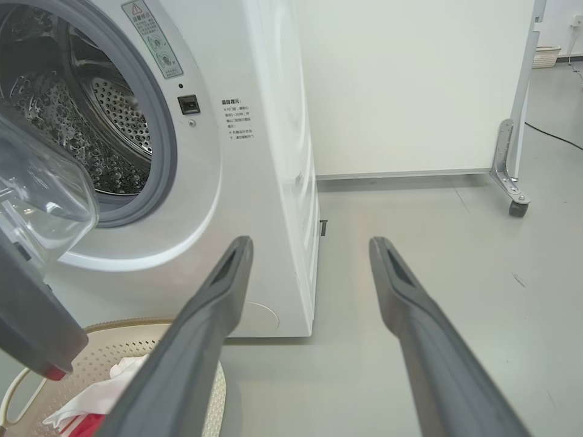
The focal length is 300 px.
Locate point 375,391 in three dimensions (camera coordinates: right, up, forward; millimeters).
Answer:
(136, -283, 483)

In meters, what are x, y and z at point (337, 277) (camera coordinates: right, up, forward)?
(0.107, -0.140, 0.700)

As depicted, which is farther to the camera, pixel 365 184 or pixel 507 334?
pixel 365 184

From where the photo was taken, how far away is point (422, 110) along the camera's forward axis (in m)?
0.798

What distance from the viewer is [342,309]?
625mm

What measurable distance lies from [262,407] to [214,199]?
34.8 centimetres

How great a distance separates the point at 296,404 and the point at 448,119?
2.556ft

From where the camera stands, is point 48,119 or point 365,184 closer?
point 48,119

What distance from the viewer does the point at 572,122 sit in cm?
122.3

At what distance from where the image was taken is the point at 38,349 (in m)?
0.198

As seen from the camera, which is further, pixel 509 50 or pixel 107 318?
pixel 509 50

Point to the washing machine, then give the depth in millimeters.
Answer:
(251,181), 365 millimeters

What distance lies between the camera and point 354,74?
768mm

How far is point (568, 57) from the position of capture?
2184 mm

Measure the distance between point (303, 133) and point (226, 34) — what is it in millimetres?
333

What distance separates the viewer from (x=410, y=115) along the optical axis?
2.661 ft

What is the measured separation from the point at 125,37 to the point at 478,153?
896 mm

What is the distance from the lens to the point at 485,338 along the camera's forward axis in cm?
53.2
